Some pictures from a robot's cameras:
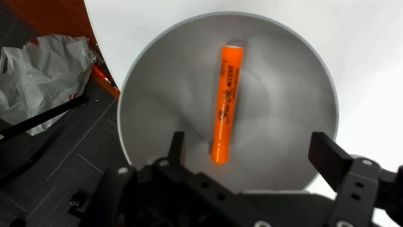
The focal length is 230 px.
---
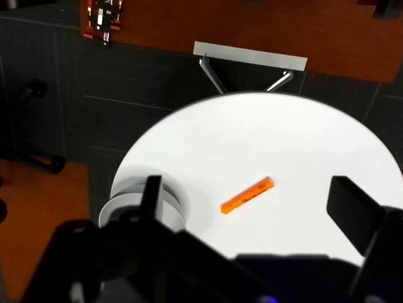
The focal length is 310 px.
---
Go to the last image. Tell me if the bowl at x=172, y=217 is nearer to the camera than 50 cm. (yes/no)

no

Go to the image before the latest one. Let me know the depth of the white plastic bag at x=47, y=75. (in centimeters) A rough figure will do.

~75 cm

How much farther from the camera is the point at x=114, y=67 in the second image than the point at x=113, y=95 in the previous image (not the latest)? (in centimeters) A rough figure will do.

24 cm

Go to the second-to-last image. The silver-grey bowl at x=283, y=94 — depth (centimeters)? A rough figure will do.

~22 cm

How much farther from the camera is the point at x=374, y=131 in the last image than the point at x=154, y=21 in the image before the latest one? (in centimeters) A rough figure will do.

112 cm

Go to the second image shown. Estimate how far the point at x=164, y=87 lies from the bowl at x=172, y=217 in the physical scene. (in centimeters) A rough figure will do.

~78 cm

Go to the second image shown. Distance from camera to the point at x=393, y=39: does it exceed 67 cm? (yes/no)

yes

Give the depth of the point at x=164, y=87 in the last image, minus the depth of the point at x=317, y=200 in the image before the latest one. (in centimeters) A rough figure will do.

118 cm

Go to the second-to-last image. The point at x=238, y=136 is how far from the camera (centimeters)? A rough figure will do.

~24 cm

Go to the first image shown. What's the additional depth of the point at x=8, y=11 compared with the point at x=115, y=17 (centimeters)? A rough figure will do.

~71 cm

